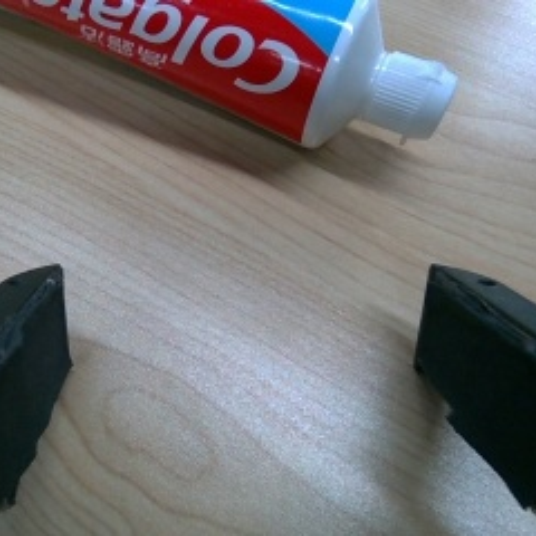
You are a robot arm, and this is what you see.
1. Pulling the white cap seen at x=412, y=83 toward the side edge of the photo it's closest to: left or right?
Right
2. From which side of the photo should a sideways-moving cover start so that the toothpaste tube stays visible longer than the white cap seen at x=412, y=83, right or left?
Right
